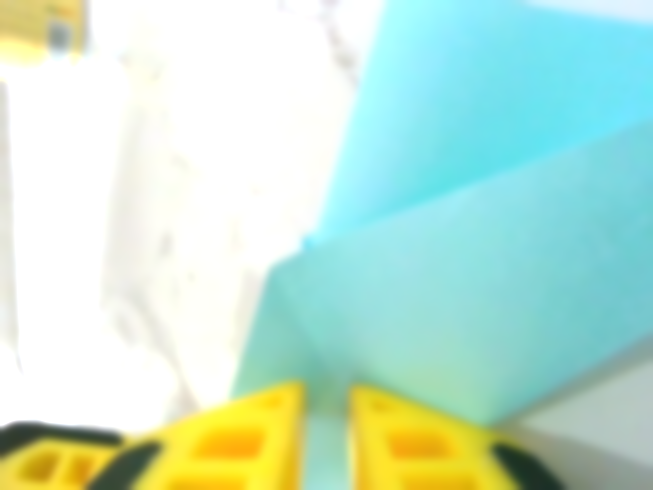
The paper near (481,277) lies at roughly seven centimetres from the camera.
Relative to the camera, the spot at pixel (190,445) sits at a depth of six centimetres.
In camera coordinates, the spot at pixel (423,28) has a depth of seven centimetres.
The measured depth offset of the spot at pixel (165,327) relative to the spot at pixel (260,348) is seven centimetres.
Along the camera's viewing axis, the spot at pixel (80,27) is twenty-three centimetres out.
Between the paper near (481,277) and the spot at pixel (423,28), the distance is five centimetres.
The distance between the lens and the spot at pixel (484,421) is seven centimetres.
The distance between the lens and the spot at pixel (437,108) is seven centimetres.
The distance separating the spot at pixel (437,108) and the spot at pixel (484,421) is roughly six centimetres.
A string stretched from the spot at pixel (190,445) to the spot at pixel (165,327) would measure thirteen centimetres.
